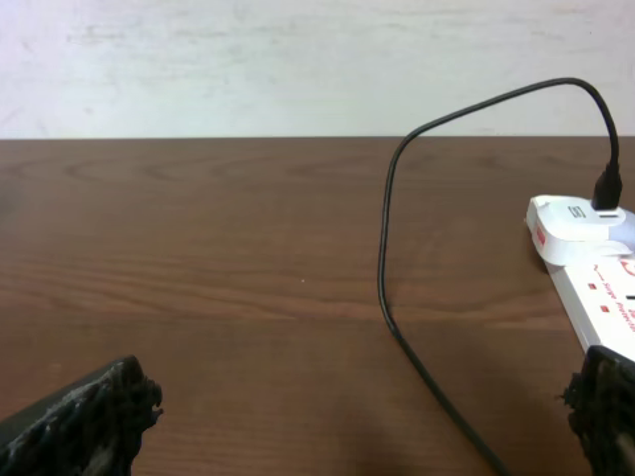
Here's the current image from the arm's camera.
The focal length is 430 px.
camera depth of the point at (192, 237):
43 centimetres
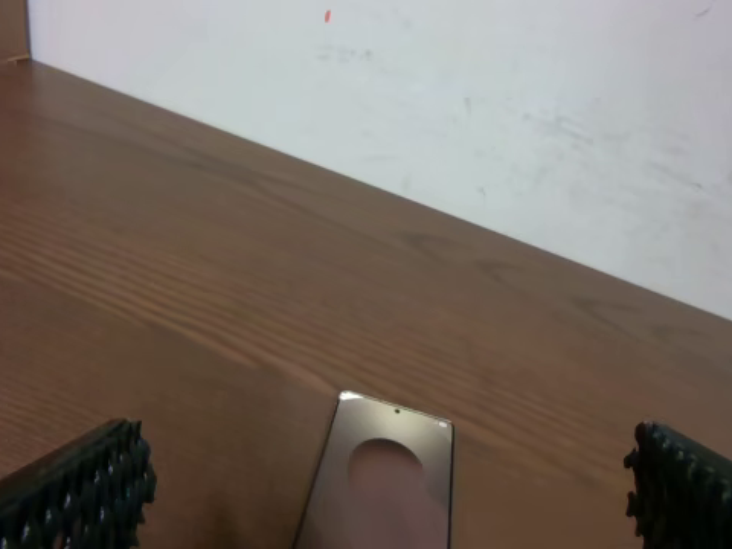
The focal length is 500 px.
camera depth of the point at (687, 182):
54 centimetres
